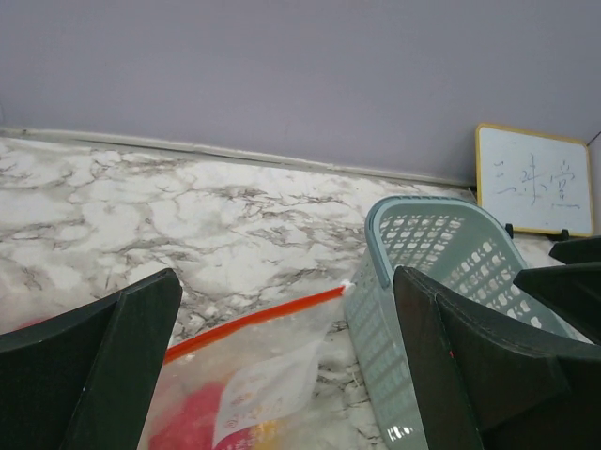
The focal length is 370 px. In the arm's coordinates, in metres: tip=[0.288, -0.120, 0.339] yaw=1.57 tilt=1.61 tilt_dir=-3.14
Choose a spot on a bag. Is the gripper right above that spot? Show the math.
Bag: pixel (237, 383)
Spot straight below the gripper: below the image
Error right in the image ~ 0.009 m
Error up in the image ~ 0.066 m
Image right, in the arm's axes = (cos(yaw), sin(yaw)) = (cos(1.57), sin(1.57)) = (0.001, 1.000)
Image up, in the arm's axes = (-sin(yaw), cos(yaw)) = (-1.000, 0.001)
Move = error right * image right + error up * image up = 0.009 * (0.001, 1.000) + 0.066 * (-1.000, 0.001) = (-0.066, 0.009) m
Target = tip + move = (0.288, -0.120) + (-0.066, 0.009) = (0.222, -0.111) m
Length of the move = sqrt((-0.066)**2 + 0.009**2) = 0.067 m
Lined up (within 0.02 m)? 0.067 >= 0.02, so no
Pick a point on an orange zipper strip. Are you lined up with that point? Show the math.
Orange zipper strip: pixel (297, 305)
Spot straight below the gripper: below the image
Error right in the image ~ 0.081 m
Error up in the image ~ 0.181 m
Image right, in the arm's axes = (cos(yaw), sin(yaw)) = (cos(1.57), sin(1.57)) = (0.001, 1.000)
Image up, in the arm's axes = (-sin(yaw), cos(yaw)) = (-1.000, 0.001)
Move = error right * image right + error up * image up = 0.081 * (0.001, 1.000) + 0.181 * (-1.000, 0.001) = (-0.181, 0.081) m
Target = tip + move = (0.288, -0.120) + (-0.181, 0.081) = (0.107, -0.039) m
Length of the move = sqrt((-0.181)**2 + 0.081**2) = 0.198 m
Lined up (within 0.02 m)? 0.198 >= 0.02, so no
